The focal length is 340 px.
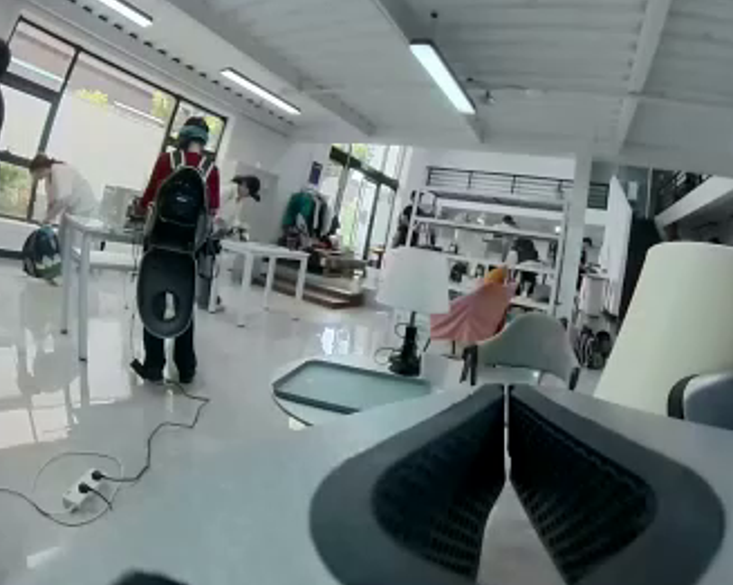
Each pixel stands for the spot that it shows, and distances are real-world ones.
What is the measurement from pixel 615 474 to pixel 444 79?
3105 millimetres

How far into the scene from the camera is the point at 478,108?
354.6 cm

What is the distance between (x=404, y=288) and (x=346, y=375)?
0.274 m

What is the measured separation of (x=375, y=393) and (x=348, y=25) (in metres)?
3.118

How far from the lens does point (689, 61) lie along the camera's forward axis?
1.397 m

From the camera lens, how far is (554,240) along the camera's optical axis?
3680mm

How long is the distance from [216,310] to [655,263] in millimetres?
4052

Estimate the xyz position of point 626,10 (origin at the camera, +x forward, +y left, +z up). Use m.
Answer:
(1.276, -1.560, 1.870)

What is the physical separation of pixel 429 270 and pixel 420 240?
3.528 m

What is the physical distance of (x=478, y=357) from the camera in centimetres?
151.5

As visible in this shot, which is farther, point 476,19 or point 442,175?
point 442,175

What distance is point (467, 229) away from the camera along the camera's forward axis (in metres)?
4.002

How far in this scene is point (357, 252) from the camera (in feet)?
17.798

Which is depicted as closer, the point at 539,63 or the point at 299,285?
the point at 539,63

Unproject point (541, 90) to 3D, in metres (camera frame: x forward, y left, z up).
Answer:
(2.423, -1.475, 1.834)

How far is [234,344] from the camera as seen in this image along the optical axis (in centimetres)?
300.6

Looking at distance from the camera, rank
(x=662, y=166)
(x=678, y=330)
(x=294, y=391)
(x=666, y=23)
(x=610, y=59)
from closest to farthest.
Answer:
(x=678, y=330)
(x=294, y=391)
(x=666, y=23)
(x=610, y=59)
(x=662, y=166)

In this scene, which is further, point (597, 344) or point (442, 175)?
point (442, 175)

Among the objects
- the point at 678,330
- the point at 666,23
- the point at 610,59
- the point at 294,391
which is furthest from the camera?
the point at 610,59

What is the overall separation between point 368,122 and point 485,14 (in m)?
3.081

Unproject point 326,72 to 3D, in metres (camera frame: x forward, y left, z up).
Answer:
(3.668, 0.641, 2.519)

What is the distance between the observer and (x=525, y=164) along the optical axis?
422.0 centimetres

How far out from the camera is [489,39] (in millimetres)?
2202
